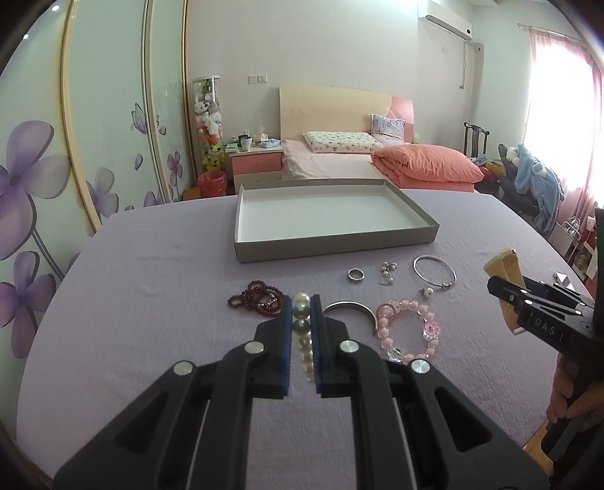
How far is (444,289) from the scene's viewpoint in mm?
274

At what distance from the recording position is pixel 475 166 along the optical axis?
3.993ft

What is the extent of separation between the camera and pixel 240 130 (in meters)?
2.002

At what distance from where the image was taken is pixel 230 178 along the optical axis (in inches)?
81.06

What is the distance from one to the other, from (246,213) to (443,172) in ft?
4.366

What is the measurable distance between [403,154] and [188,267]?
4.546 ft

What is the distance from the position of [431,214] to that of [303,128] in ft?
6.373

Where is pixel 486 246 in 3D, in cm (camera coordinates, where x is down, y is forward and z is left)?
(0.1, 35.7, -37.5)

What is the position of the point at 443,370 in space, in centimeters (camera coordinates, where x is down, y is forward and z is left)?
(13.0, 18.3, -14.9)

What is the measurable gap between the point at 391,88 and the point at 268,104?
1.346 m

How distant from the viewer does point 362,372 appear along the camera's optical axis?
0.208ft

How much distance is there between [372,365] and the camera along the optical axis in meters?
0.066

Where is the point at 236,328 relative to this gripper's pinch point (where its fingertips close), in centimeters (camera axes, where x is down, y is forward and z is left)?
(5.3, 10.0, 6.8)

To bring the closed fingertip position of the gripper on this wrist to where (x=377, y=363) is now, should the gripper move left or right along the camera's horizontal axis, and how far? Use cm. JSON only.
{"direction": "right", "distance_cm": 2.6}

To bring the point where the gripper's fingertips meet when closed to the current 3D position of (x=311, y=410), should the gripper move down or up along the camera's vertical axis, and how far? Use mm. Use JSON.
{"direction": "down", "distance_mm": 106}

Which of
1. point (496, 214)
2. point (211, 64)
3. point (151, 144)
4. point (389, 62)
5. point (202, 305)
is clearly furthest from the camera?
point (389, 62)

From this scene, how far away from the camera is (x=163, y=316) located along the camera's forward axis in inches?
9.18

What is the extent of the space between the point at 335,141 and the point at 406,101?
115.7 centimetres

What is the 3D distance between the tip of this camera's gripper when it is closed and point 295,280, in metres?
0.160

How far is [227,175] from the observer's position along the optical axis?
2.039 metres

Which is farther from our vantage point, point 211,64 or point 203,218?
point 211,64

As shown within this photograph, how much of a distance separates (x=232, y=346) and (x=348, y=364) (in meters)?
0.176

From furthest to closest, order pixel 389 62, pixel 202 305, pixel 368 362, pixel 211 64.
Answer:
1. pixel 389 62
2. pixel 211 64
3. pixel 202 305
4. pixel 368 362

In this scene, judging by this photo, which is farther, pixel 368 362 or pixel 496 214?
pixel 496 214

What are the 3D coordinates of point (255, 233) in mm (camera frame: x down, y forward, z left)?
(-21, 368, 73)

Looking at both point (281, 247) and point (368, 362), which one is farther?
point (281, 247)

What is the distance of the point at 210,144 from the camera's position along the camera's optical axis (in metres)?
1.859
